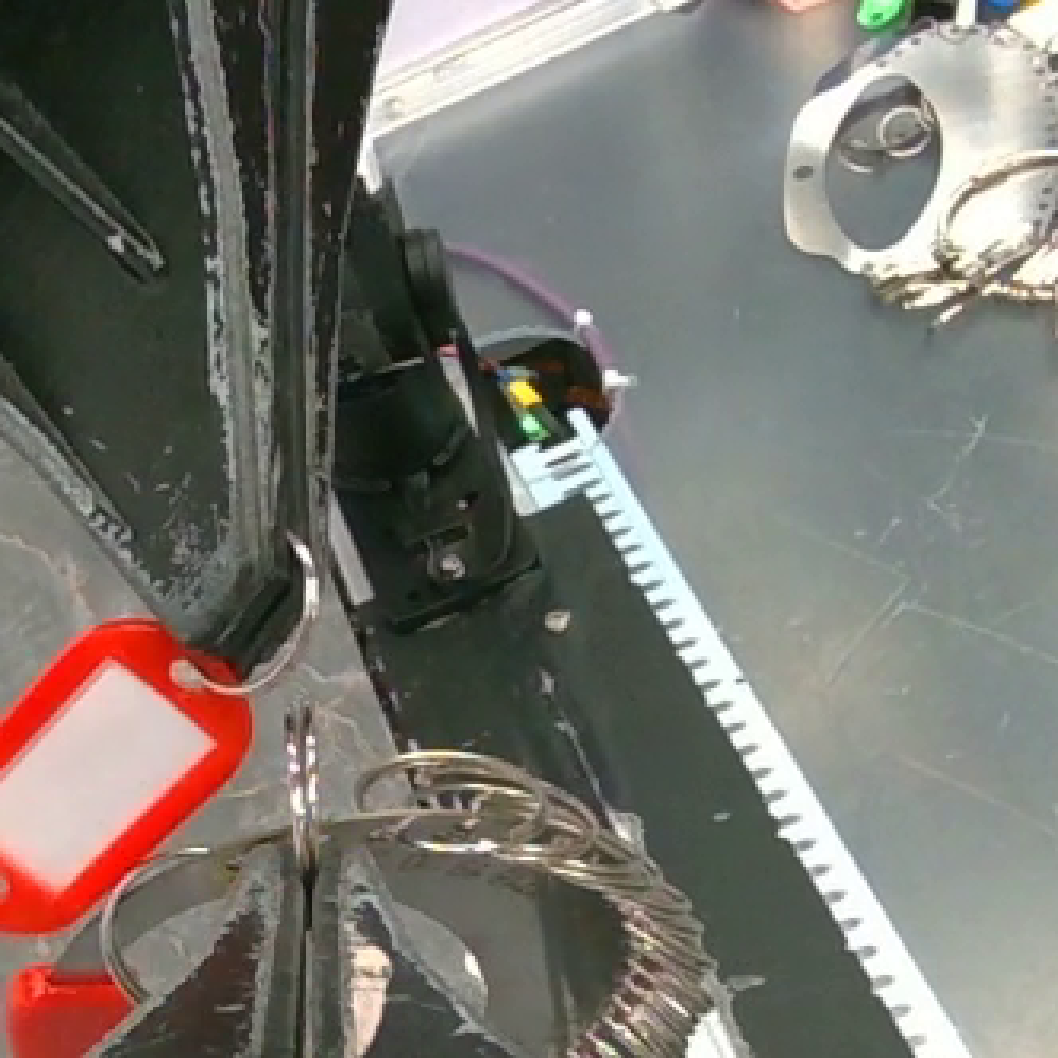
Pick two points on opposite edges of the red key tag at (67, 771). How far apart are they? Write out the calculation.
Physical size ≈ 2.0 cm
Edge pixels: (6, 710), (148, 852)
Size in pixels = √((148 − 6)² + (852 − 710)²) = 201 px
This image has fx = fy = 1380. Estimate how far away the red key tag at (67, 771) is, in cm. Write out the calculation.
Distance from the camera = focal length × physical size / size in pixels = 1380 × 2.0 / 201 = 13.7 cm
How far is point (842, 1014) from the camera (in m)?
0.44
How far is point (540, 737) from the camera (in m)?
0.53
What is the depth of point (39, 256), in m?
0.15
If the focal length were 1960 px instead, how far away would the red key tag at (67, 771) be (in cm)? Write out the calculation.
Distance from the camera = focal length × physical size / size in pixels = 1960 × 2.0 / 201 = 19.5 cm
